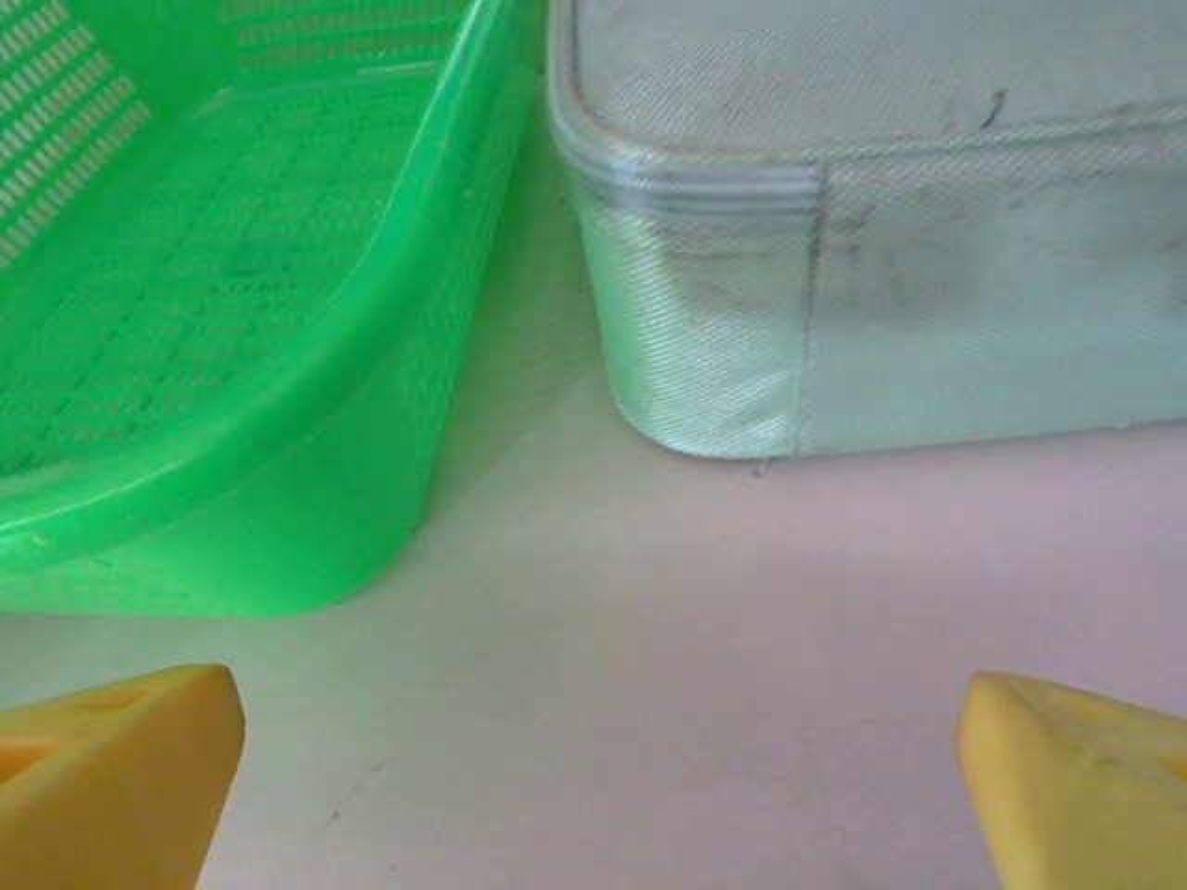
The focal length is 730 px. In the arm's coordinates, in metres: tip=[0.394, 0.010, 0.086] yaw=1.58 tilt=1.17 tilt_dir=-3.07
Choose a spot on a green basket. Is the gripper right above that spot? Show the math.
Green basket: at (253, 186)
Spot straight below the gripper: (645, 834)
Gap right in the image: about -0.169 m
Gap up in the image: about 0.268 m
Image right, in the arm's axes = (cos(yaw), sin(yaw)) = (cos(1.58), sin(1.58)) = (-0.009, 1.000)
Image up, in the arm's axes = (-sin(yaw), cos(yaw)) = (-1.000, -0.009)
Move = gap right * image right + gap up * image up = -0.169 * (-0.009, 1.000) + 0.268 * (-1.000, -0.009) = (-0.266, -0.171) m
Goal = tip + move = (0.394, 0.010) + (-0.266, -0.171) = (0.128, -0.161) m
Distance to move = sqrt((-0.266)^2 + (-0.171)^2) = 0.316 m
Lined up (within 0.02 m)? 0.316 >= 0.02, so no
